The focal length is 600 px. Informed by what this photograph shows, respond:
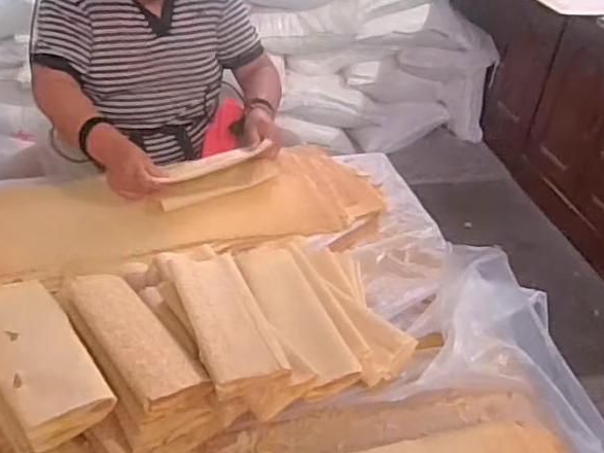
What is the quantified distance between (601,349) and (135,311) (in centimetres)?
144.8

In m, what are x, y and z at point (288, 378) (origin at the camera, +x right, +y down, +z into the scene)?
(-0.017, 0.194, 0.771)

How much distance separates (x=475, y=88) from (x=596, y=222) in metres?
0.759

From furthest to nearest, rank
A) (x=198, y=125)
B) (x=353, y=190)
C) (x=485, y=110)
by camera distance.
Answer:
(x=485, y=110)
(x=198, y=125)
(x=353, y=190)

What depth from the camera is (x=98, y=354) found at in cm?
77.9

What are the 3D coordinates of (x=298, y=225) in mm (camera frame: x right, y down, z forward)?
(-6, -1, 1175)

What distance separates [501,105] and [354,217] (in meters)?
1.386

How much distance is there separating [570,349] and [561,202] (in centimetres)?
53.1

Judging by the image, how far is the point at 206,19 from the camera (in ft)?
4.654

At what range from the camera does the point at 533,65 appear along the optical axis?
214.4 cm

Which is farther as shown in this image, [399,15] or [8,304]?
[399,15]

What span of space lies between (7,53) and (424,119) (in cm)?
150.3

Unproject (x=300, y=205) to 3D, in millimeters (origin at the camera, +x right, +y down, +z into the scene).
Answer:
(-2, -43, 1222)

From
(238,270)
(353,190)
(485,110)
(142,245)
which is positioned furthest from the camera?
(485,110)

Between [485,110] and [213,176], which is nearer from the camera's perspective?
[213,176]

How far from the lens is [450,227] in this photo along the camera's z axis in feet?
6.834

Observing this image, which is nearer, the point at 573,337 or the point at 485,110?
the point at 573,337

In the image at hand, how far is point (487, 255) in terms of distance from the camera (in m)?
0.955

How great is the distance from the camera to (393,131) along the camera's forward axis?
7.844 feet

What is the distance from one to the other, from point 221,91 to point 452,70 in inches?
45.80

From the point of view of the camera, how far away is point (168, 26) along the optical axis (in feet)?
4.506

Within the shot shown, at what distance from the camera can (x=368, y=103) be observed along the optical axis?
2323 millimetres

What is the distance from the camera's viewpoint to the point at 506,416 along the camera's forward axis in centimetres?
84.6
